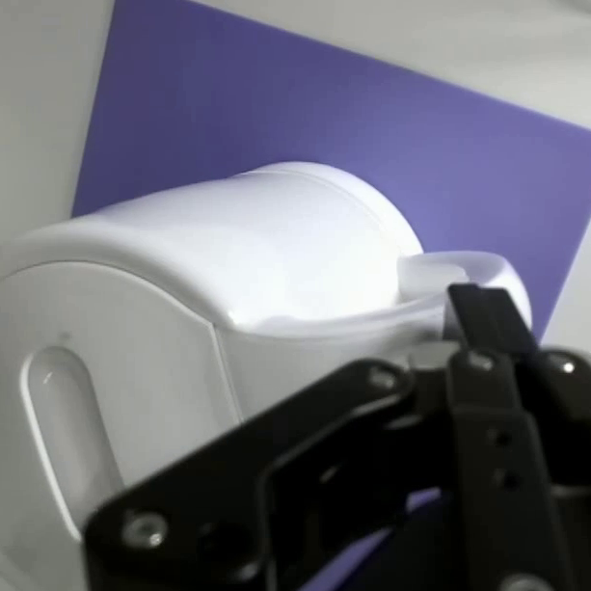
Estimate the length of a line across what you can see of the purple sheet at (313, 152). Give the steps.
True span ≈ 26.1 cm
Endpoints: (96, 96), (587, 223)
Span in pixels = √((587 − 96)² + (223 − 96)²) = 507 px
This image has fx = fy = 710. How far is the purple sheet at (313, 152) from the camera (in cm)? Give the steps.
Depth = focal length × true span ÷ span in pixels = 710 × 26.1 ÷ 507 = 36.6 cm
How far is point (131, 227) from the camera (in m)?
0.194
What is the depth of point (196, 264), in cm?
18.7
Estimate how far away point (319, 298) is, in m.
0.218
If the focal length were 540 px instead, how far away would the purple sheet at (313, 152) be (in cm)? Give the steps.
Depth = focal length × true span ÷ span in pixels = 540 × 26.1 ÷ 507 = 27.8 cm
